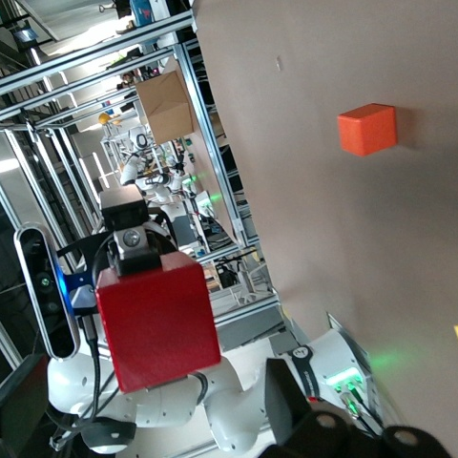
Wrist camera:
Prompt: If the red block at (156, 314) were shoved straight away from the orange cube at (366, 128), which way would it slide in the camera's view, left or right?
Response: left

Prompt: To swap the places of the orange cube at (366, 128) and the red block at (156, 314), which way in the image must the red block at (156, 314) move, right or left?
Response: right

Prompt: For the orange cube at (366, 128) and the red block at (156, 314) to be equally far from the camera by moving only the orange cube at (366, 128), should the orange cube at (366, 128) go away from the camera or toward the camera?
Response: toward the camera

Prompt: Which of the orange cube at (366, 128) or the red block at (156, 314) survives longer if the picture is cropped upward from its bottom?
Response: the orange cube

